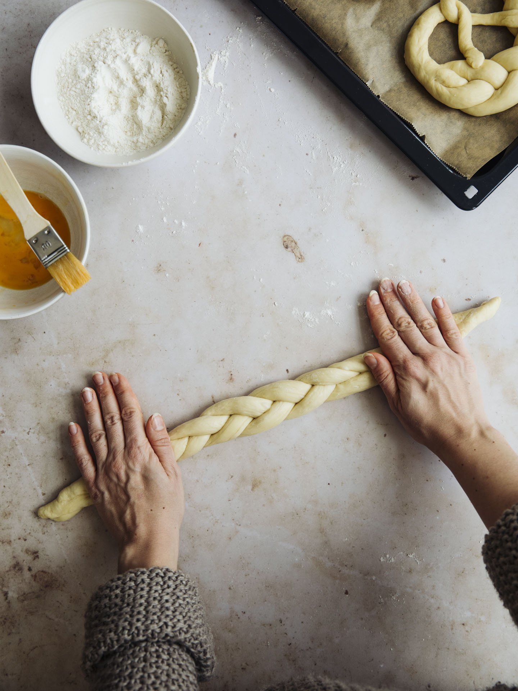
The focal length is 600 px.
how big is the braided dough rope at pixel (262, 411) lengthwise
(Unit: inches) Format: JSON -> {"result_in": 19.4}
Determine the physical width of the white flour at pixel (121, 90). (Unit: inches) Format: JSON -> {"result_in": 4.8}
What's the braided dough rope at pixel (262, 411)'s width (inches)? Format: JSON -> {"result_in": 1.6}
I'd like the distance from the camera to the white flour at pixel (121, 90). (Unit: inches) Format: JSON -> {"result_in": 21.6}
